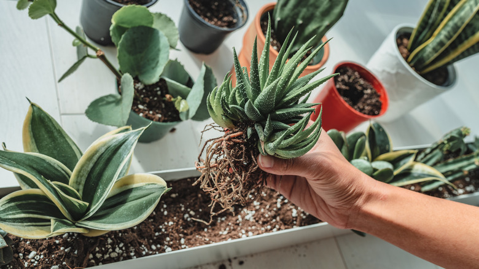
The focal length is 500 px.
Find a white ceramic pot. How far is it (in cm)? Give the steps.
Pixel: (403, 77)
Edge pixels: (383, 42), (419, 104)
Apparent span = sqrt((419 - 383)**2 + (104 - 42)**2) = 72 px
True span ~ 10.2 cm
Distance from the camera = focal length * true span / apparent span = 500 * 10.2 / 72 = 70.8 cm
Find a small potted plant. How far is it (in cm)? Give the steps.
Pixel: (258, 122)
Edge pixels: (212, 214), (308, 41)
Apparent span = sqrt((308 - 212)**2 + (214 - 41)**2) = 198 px
True span ~ 17.1 cm
Distance from the camera = focal length * true span / apparent span = 500 * 17.1 / 198 = 43.2 cm
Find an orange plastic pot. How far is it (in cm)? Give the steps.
Pixel: (339, 105)
Edge pixels: (312, 120), (378, 80)
Apparent span = sqrt((378 - 312)**2 + (120 - 80)**2) = 77 px
True span ~ 9.8 cm
Distance from the camera = focal length * true span / apparent span = 500 * 9.8 / 77 = 63.6 cm
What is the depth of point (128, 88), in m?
0.520
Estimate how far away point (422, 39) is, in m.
0.724
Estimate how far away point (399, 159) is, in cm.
62.8
